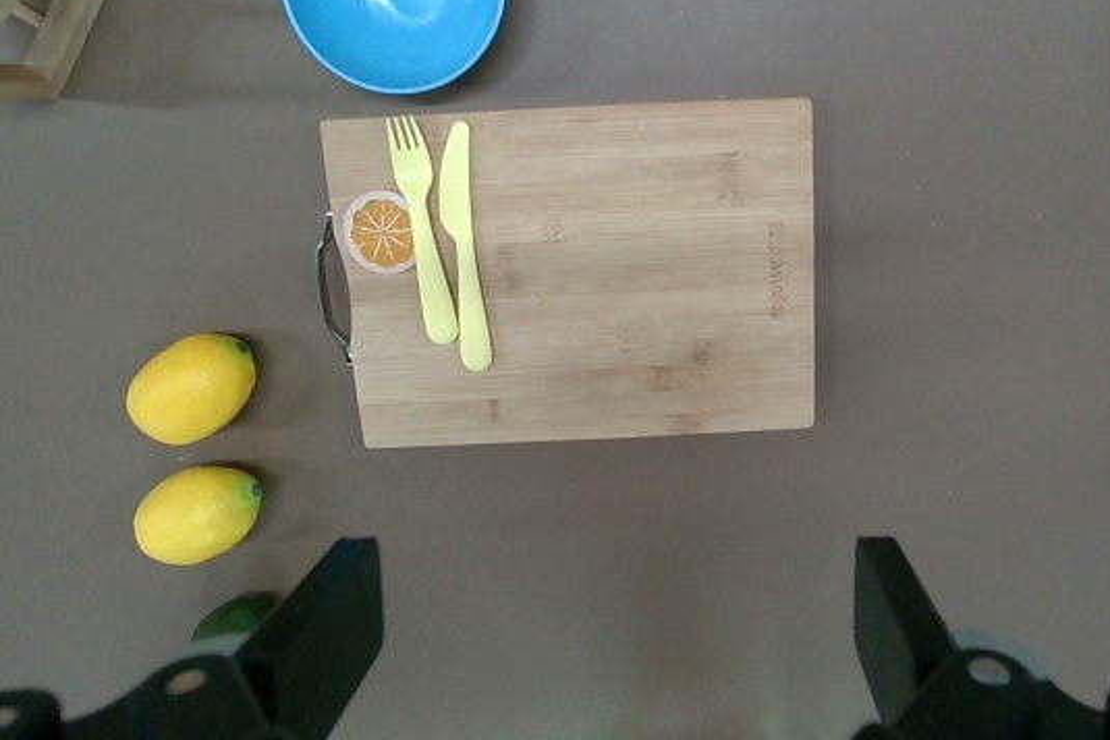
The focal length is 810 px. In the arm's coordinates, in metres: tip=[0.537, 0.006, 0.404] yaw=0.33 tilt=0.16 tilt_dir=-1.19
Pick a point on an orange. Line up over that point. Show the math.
Orange: at (376, 226)
Where the gripper would land: (649, 201)
Error right in the image ~ -0.186 m
Error up in the image ~ -0.011 m
Image right, in the arm's axes = (cos(yaw), sin(yaw)) = (cos(0.33), sin(0.33)) = (0.946, 0.324)
Image up, in the arm's axes = (-sin(yaw), cos(yaw)) = (-0.324, 0.946)
Move = error right * image right + error up * image up = -0.186 * (0.946, 0.324) + (-0.011) * (-0.324, 0.946) = (-0.172, -0.071) m
Goal = tip + move = (0.537, 0.006) + (-0.172, -0.071) = (0.365, -0.065) m
Distance to move = sqrt((-0.172)**2 + (-0.071)**2) = 0.186 m
Already lined up (within 0.02 m)? 0.186 >= 0.02, so no
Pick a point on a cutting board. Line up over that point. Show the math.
Cutting board: at (648, 237)
Where the gripper would land: (649, 201)
Error right in the image ~ -0.002 m
Error up in the image ~ -0.025 m
Image right, in the arm's axes = (cos(yaw), sin(yaw)) = (cos(0.33), sin(0.33)) = (0.946, 0.324)
Image up, in the arm's axes = (-sin(yaw), cos(yaw)) = (-0.324, 0.946)
Move = error right * image right + error up * image up = -0.002 * (0.946, 0.324) + (-0.025) * (-0.324, 0.946) = (0.006, -0.024) m
Goal = tip + move = (0.537, 0.006) + (0.006, -0.024) = (0.543, -0.018) m
Distance to move = sqrt(0.006**2 + (-0.024)**2) = 0.025 m
Already lined up (within 0.02 m)? 0.025 >= 0.02, so no
